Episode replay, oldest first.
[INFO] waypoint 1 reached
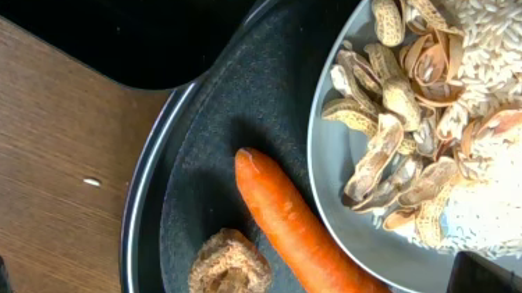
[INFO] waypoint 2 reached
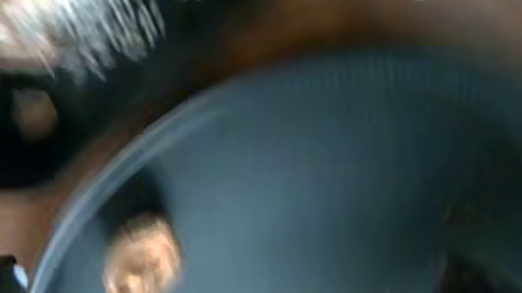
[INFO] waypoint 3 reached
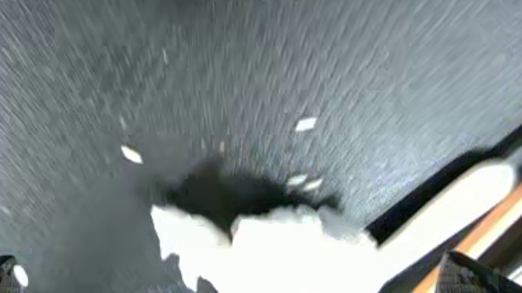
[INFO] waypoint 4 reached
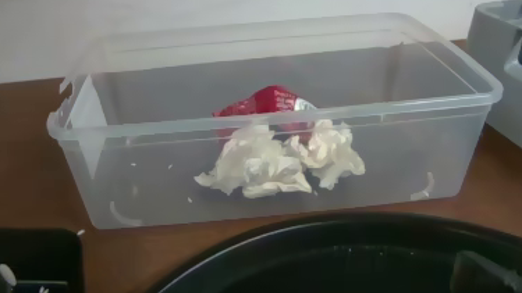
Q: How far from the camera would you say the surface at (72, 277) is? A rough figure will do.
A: 291 mm.
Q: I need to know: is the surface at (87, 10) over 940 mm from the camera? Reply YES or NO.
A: NO.
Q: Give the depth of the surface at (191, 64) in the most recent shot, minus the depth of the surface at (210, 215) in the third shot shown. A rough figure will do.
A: 285 mm.
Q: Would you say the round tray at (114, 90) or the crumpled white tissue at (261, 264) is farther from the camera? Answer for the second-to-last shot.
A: The crumpled white tissue.
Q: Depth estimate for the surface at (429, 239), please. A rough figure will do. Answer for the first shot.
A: 226 mm.
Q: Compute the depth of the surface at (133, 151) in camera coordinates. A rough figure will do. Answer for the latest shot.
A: 296 mm.
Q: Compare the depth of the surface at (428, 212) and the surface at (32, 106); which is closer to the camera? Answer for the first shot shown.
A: The surface at (32, 106).
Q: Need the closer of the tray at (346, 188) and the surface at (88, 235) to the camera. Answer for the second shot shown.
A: The surface at (88, 235).
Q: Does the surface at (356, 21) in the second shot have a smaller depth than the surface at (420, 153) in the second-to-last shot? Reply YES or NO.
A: NO.
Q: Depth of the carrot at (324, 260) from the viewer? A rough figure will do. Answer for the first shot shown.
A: 200 mm.
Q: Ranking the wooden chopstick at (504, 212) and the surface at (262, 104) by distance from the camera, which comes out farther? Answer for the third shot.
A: The wooden chopstick at (504, 212).
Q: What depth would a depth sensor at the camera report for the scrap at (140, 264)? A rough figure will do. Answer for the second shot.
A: 237 mm.
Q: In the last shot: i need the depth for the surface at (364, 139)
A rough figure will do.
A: 313 mm.
